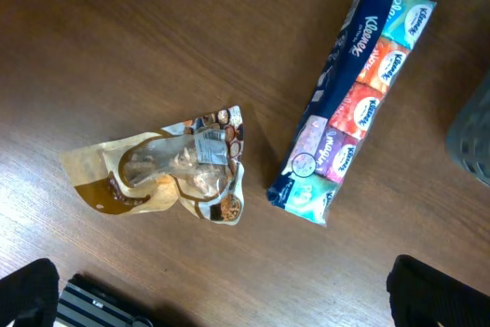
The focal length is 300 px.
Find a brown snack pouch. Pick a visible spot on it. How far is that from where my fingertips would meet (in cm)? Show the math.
Where the fingertips would meet: pixel (234, 275), depth ≈ 9.5 cm
Brown snack pouch: pixel (173, 163), depth ≈ 35.7 cm
Ahead = object depth − fingertip depth = 35.7 − 9.5 = 26.2 cm
Right of the fingertips ≈ -7.5 cm
Down from the fingertips ≈ -4.0 cm
Total distance = √(ahead² + right² + down²) = √(26.2² + (-7.5)² + (-4.0)²) = 27.5 cm
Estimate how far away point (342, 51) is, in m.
0.323
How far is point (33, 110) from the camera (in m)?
0.385
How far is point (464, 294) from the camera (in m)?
0.069
